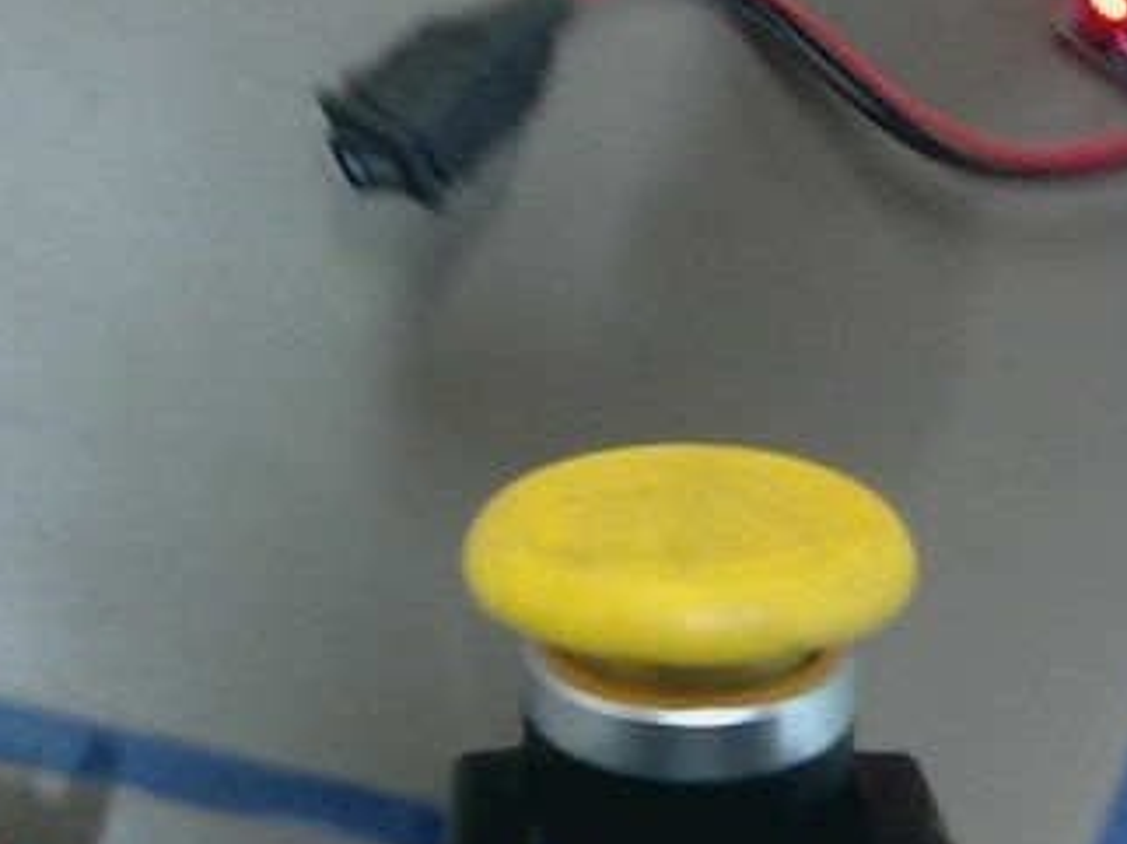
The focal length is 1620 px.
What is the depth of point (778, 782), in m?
0.136
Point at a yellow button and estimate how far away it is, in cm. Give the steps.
Pixel: (628, 555)
Edges: (467, 556), (915, 556)
Size in the image = 915 - 467 = 448 px
Actual size: about 4.0 cm
Distance = focal length * actual size / size in the image = 1620 * 4.0 / 448 = 14.5 cm
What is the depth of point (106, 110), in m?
0.237
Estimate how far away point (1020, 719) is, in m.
0.269
